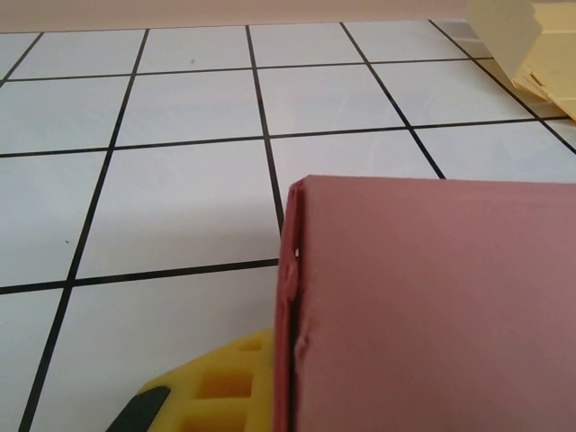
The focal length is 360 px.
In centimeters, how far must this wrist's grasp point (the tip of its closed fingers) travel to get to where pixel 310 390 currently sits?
3.9

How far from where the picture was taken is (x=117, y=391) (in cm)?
12.9

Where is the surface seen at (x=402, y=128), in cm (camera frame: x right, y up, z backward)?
(8.1, 6.2, -24.7)

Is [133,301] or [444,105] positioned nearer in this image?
[133,301]

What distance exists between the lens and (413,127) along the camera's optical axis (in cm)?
24.8

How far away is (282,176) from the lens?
0.21 meters

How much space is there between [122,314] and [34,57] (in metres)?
0.29

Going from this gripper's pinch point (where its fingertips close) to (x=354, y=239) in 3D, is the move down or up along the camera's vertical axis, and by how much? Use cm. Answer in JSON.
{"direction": "up", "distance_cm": 3.0}

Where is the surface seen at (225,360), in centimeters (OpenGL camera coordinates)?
(-1.3, -2.9, -7.3)

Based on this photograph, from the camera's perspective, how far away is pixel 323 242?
0.237ft

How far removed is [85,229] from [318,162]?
0.440 feet

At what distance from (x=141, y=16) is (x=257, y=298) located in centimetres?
35.9

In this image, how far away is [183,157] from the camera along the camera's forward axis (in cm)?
22.0

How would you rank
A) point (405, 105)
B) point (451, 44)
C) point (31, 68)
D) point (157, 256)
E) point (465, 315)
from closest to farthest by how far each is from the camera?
point (465, 315)
point (157, 256)
point (405, 105)
point (31, 68)
point (451, 44)

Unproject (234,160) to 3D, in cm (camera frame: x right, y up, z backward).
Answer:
(-3.2, 3.5, -21.9)

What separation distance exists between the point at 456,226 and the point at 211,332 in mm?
106

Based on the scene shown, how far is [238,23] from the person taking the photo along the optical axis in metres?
0.37

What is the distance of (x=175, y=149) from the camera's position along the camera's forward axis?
226mm

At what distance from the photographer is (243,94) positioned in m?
0.27

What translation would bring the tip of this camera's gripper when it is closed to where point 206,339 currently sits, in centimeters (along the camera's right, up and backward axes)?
(-3.4, -1.5, -4.9)

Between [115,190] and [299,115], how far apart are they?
132 mm

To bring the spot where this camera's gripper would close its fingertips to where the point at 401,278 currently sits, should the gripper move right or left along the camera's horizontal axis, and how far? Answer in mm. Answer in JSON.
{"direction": "right", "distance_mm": 20}

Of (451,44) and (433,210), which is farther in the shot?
(451,44)

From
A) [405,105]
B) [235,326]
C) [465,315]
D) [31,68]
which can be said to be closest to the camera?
[465,315]

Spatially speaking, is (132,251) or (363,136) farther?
(363,136)

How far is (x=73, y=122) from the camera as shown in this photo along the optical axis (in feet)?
0.80

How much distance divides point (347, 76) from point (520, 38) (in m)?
0.12
